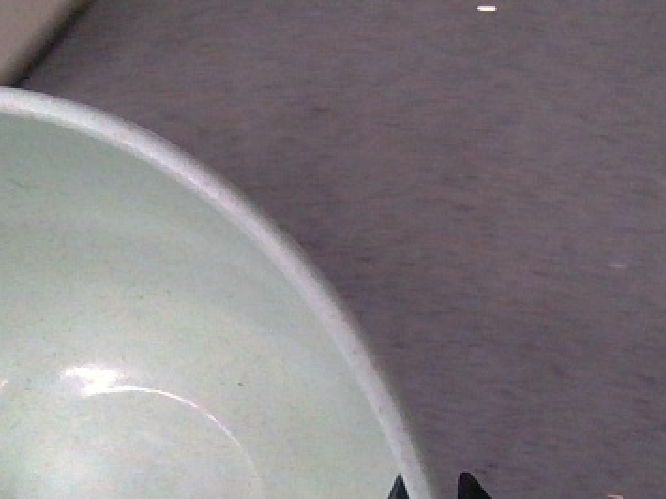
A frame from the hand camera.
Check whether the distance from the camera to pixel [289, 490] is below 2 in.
No.

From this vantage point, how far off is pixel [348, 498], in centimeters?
Estimated at 11.5 cm.

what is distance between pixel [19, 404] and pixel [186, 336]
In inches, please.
About 1.6 in.

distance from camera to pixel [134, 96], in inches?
Looks like 15.6 in.

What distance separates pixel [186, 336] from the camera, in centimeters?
Approximately 12.8 cm.

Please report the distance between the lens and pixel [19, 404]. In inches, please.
Somewhere near 5.5 in.

